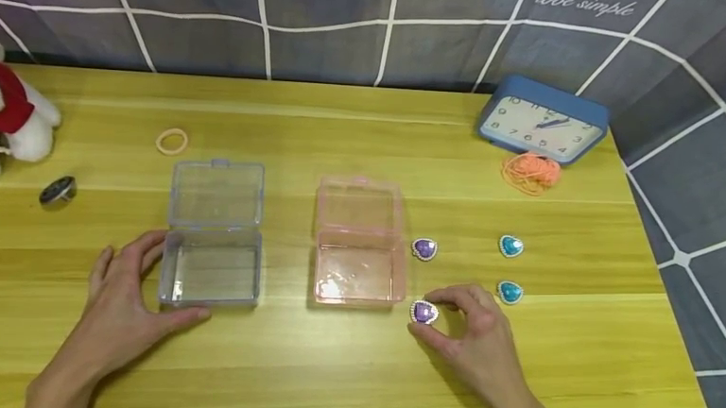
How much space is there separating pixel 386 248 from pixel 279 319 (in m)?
0.154

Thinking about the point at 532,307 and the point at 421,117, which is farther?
the point at 421,117

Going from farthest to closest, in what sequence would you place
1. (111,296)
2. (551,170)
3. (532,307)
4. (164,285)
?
(551,170) → (532,307) → (164,285) → (111,296)

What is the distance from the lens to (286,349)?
48.1 cm

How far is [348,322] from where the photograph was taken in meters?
0.507

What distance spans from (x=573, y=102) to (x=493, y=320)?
324mm

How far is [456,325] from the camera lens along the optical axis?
52.8cm

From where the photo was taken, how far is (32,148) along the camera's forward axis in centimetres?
49.6

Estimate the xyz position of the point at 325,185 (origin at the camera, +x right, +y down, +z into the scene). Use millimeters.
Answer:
(-46, -26, 559)

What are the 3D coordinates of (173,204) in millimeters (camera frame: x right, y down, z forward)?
(-208, 0, 490)

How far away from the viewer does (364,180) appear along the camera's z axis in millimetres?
573

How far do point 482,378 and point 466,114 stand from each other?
0.401 metres

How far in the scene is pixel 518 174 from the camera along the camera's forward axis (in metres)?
0.622

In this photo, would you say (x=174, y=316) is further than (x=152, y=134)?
No

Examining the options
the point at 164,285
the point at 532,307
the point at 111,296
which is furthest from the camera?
the point at 532,307

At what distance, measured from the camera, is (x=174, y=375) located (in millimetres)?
451

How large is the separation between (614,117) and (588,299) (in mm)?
317

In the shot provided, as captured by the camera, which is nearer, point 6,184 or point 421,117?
point 6,184

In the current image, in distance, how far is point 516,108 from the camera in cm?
59.7

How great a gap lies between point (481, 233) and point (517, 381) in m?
0.203

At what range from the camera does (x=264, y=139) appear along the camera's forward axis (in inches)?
23.01

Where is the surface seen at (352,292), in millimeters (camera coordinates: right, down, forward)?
(-12, 113, 520)

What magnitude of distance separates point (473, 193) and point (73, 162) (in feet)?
1.639
